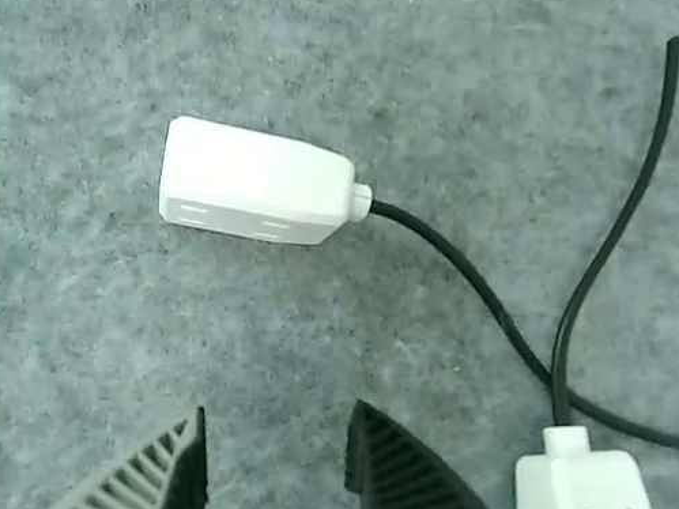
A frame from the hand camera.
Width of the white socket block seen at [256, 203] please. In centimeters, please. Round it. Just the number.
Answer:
3
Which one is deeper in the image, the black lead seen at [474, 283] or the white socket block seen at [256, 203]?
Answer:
black lead
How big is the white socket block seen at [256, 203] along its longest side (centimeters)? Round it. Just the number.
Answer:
6
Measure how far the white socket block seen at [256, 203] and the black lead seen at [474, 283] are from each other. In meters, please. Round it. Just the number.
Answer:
0.07
